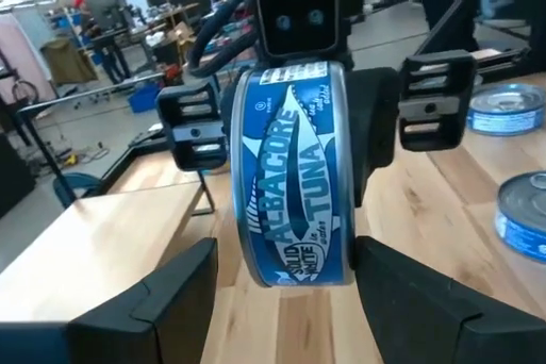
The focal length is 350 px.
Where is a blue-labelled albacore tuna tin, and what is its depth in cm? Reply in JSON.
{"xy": [292, 160], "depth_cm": 9.7}
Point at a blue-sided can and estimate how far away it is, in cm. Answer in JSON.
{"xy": [507, 111], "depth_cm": 40.7}
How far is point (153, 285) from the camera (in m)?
0.071
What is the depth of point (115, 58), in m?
4.511
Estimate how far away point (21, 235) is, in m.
2.536
